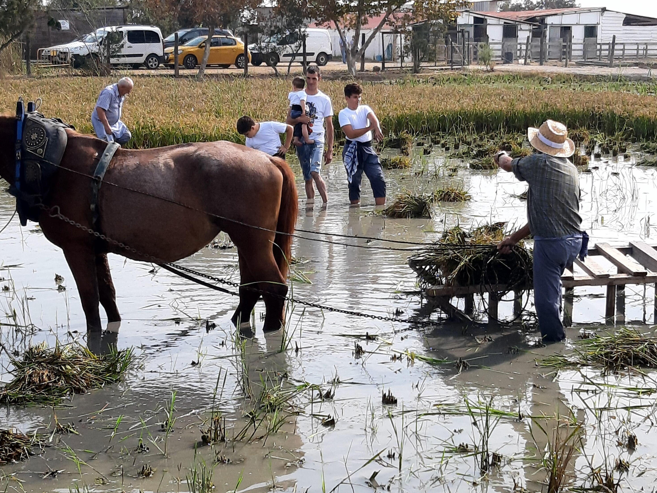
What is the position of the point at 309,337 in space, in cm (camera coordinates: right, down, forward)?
(-14, 66, 696)

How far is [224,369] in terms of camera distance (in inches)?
249

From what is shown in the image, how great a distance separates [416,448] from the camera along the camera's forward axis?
503cm

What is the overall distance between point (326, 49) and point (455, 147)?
3118cm

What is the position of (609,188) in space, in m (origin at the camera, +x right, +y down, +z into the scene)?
(3.82, -0.79, 12.96)

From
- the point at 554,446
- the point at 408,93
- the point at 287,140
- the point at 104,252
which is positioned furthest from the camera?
the point at 408,93

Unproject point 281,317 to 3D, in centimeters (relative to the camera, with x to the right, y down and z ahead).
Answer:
(-33, 51, 693)

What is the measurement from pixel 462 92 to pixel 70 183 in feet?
59.7

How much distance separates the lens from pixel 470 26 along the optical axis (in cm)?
5116

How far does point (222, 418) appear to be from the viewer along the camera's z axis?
17.9ft

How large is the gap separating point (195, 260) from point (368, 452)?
468cm

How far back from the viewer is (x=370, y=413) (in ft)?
18.1

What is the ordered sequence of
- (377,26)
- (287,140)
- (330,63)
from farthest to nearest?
1. (330,63)
2. (377,26)
3. (287,140)

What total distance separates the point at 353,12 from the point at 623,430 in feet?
109

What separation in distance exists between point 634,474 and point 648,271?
2602mm

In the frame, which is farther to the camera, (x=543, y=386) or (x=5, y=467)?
(x=543, y=386)

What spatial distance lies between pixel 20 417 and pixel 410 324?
9.61ft

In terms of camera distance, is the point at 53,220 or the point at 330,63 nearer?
the point at 53,220

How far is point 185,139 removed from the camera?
49.3 ft

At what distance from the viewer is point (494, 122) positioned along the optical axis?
1837 cm

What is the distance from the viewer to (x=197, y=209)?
6550 millimetres

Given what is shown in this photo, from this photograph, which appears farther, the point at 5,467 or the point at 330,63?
the point at 330,63

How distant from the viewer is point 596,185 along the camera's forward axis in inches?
520
